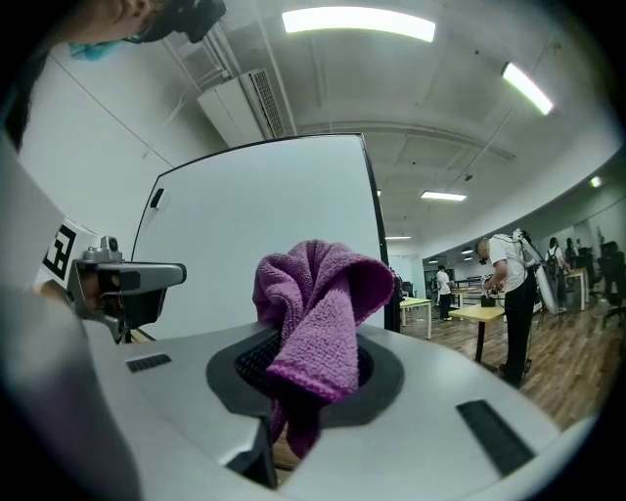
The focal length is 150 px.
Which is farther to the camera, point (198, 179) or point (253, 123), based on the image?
point (253, 123)

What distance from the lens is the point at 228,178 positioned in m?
0.524

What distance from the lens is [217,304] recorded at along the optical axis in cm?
41.7

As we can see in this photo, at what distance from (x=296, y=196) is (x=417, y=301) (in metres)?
3.002

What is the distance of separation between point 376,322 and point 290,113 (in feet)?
6.711

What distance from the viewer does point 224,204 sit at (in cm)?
49.6

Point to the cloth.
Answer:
(318, 308)

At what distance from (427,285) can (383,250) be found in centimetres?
567.5

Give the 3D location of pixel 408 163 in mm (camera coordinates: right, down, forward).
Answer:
(2152, -1835, 2657)

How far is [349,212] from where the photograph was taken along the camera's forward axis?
436 millimetres

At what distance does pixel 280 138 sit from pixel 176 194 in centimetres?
56.1

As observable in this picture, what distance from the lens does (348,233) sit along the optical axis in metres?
0.421

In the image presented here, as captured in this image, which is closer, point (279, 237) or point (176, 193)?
point (279, 237)

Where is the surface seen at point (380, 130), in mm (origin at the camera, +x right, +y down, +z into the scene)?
(1092, -1810, 1816)

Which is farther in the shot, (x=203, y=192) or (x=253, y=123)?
(x=253, y=123)

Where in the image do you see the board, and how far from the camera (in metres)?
(264, 235), 0.453 metres

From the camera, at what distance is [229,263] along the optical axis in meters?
0.442

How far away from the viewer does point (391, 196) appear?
153.90 inches

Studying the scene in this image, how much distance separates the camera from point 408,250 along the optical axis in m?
4.513
